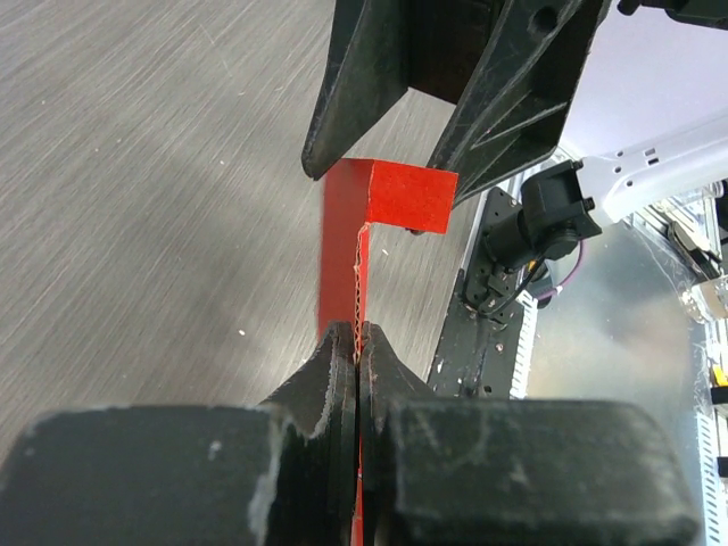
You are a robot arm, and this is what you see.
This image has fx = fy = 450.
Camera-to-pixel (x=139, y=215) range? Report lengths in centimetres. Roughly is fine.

About 38cm from the camera.

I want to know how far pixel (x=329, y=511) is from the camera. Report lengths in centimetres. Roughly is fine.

6cm from the camera.

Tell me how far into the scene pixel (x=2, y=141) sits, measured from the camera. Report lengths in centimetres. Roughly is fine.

35cm.

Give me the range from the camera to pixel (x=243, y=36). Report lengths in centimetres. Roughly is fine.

Around 52cm.

